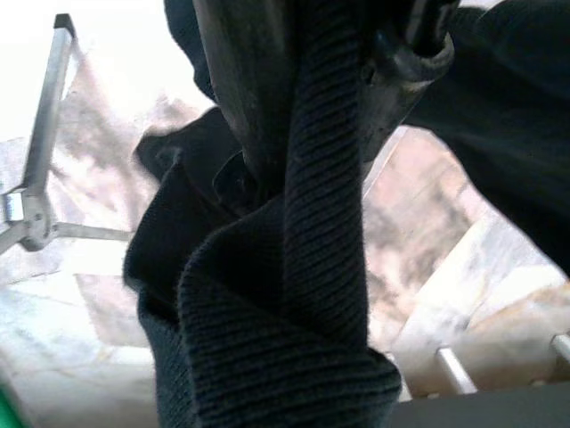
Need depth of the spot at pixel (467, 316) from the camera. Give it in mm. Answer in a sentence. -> In this image, the depth of the spot at pixel (467, 316) is roughly 1111 millimeters.
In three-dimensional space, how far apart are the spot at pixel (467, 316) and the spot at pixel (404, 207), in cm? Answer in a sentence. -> The distance separating the spot at pixel (467, 316) and the spot at pixel (404, 207) is roughly 48.3 centimeters.
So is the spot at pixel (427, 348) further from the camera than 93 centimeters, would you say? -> Yes
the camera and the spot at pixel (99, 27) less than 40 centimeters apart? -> No
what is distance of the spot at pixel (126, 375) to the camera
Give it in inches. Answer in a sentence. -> From where the picture was taken, the spot at pixel (126, 375) is about 43.2 inches away.
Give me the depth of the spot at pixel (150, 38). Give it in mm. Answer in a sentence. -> The spot at pixel (150, 38) has a depth from the camera of 642 millimeters.
